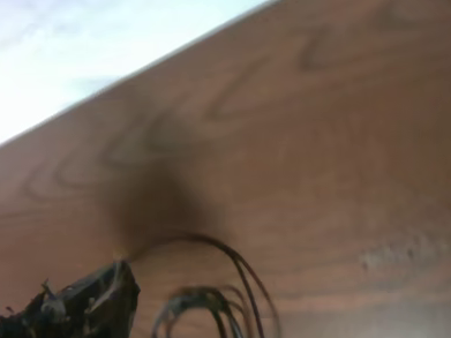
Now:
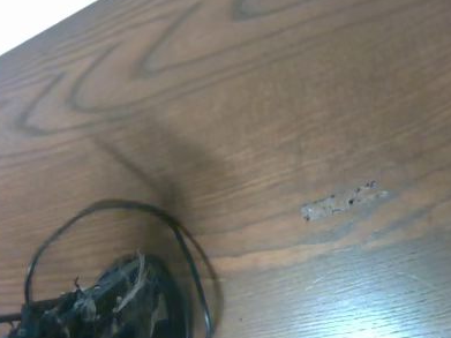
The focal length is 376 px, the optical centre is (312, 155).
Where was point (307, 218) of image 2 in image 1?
[365, 266]
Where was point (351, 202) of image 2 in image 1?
[410, 253]
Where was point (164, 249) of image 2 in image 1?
[224, 284]
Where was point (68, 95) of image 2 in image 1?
[146, 132]
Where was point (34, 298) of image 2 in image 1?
hidden
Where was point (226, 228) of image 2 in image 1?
[285, 269]
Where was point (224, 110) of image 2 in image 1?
[288, 154]
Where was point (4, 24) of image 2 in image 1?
[97, 69]
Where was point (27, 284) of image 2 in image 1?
hidden
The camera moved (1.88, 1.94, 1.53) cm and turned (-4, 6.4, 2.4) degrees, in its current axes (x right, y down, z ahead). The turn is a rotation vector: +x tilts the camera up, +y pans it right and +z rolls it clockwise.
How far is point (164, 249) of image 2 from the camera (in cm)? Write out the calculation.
In image 1: (224, 284)
Lens distortion: small
Corrected for the turn = (224, 284) rotated by (4, -6.4, -2.4) degrees = (186, 263)
Parallax in x = 186 - 164 = 22 px
Pixels from centre = 186 - 312 = -126 px
Depth = (focal length × move right - pixels from centre × move ahead) / parallax = (376 × 1.88 - (-126) × 1.53) / 22 = (706.88 - (-192.78)) / 22 = 899.66 / 22 = 40.9 cm
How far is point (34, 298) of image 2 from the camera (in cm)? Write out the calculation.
In image 1: hidden, so can't triangulate
Estimated depth ≈ 46.2 cm
